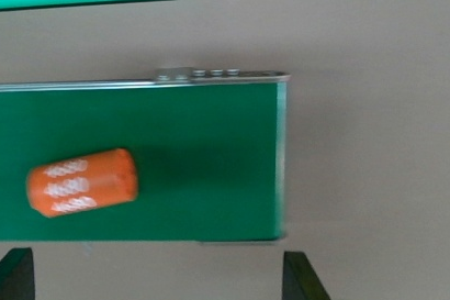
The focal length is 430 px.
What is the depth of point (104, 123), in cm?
37.2
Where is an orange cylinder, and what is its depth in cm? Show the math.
Position in the image: (98, 179)
Edges: (27, 195), (135, 172)
Size in the image = √((135 - 27)² + (195 - 172)²) = 110 px
True size ≈ 9.2 cm
Depth = focal length × true size / size in the image = 430 × 9.2 / 110 = 36.0 cm
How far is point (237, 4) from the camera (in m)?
0.41
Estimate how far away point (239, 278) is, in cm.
49.0
